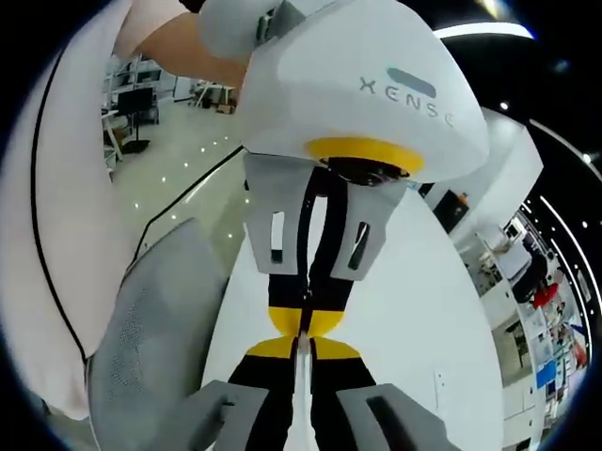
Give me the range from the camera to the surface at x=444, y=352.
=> 0.431 meters
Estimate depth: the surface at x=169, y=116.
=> 3.289 meters
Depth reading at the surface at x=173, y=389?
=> 0.198 meters
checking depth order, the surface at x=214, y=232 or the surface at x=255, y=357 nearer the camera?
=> the surface at x=255, y=357
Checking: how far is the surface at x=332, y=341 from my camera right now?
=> 0.100 meters
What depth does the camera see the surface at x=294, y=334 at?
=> 0.117 meters
